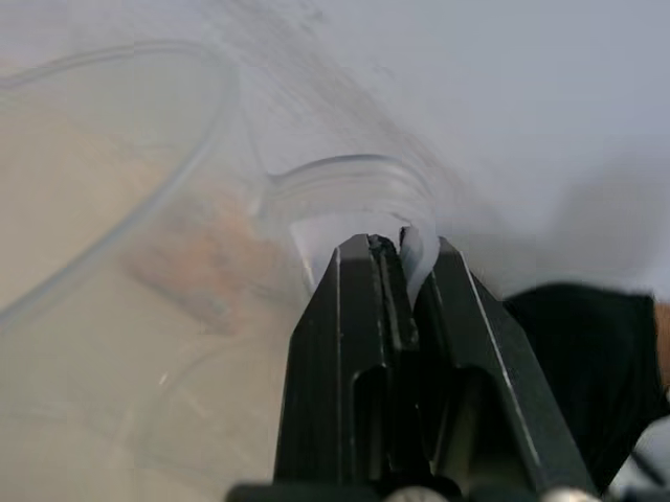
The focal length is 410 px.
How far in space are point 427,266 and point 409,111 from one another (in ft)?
1.901

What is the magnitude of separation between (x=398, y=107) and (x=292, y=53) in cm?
16.7

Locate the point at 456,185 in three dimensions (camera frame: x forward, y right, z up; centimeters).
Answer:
(68.5, 20.4, 10.4)

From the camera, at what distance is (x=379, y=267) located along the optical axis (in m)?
0.072

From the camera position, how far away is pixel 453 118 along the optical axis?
617 millimetres

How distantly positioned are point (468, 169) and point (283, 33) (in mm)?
353

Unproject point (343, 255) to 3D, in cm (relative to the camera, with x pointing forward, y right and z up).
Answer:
(7.4, 0.2, -0.1)

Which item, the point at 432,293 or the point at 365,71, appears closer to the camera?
the point at 432,293

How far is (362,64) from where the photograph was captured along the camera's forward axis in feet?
1.835

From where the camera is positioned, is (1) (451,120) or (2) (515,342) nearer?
(2) (515,342)

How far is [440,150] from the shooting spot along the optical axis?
64.4 centimetres

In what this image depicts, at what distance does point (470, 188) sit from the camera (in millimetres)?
693

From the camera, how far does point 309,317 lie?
0.215ft

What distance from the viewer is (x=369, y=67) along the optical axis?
0.562 m

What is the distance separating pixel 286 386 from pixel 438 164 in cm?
64.0

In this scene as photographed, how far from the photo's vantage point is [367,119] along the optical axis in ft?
1.961

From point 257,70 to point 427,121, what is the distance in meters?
0.257

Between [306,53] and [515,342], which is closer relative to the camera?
[515,342]

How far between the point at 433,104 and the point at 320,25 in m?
0.194

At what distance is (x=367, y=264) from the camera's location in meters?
0.072

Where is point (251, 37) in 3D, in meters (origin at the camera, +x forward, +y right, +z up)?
(0.524, -0.107, 0.271)
